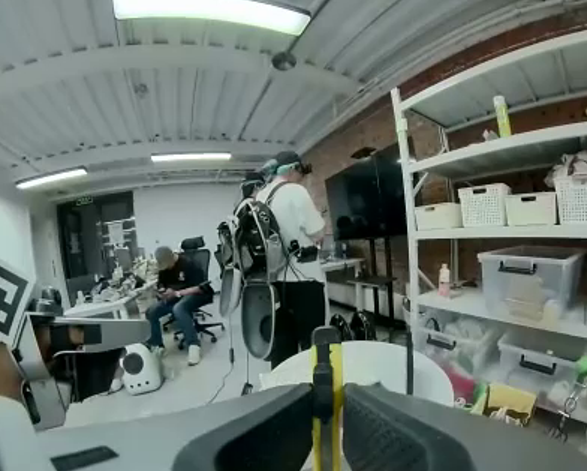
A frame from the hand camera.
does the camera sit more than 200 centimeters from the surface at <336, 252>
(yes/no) yes
